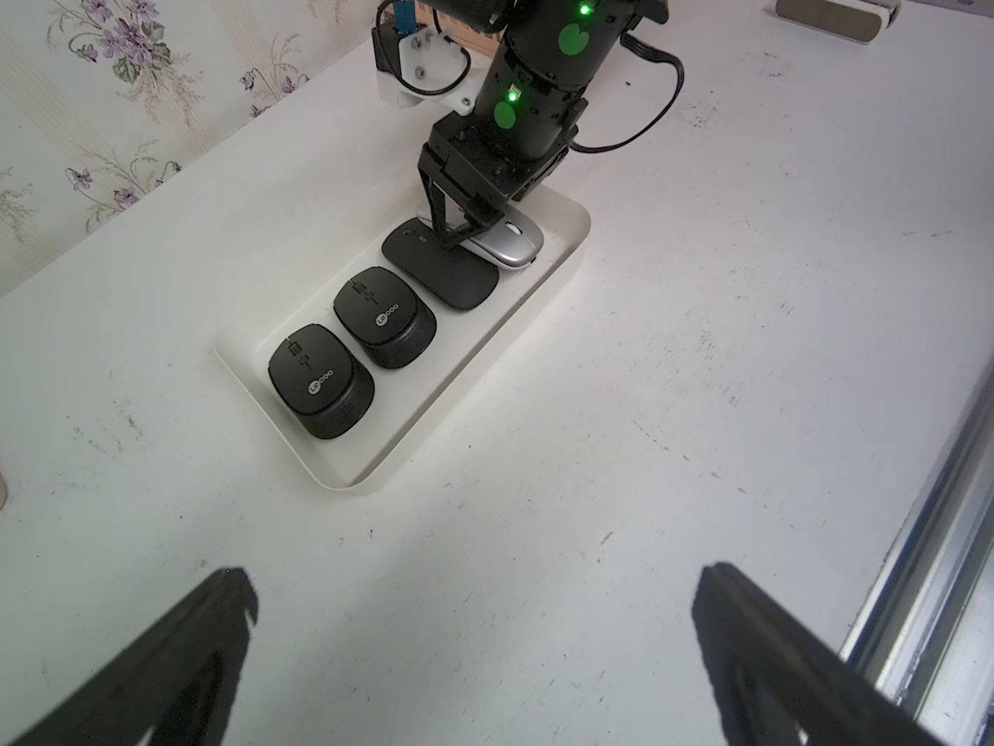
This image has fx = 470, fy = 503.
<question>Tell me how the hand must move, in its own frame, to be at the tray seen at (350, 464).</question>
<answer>89 millimetres to the left, 148 millimetres down and 193 millimetres forward</answer>
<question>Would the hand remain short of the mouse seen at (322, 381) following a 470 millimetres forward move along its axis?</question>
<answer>No</answer>
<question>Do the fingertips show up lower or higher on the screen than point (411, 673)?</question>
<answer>Higher</answer>
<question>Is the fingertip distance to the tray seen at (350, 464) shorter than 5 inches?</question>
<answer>No</answer>
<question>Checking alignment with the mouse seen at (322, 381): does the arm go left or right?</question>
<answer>Left</answer>
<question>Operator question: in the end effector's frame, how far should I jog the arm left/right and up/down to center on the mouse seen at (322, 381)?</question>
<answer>110 millimetres to the left and 100 millimetres down</answer>
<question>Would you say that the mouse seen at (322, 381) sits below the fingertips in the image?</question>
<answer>No</answer>
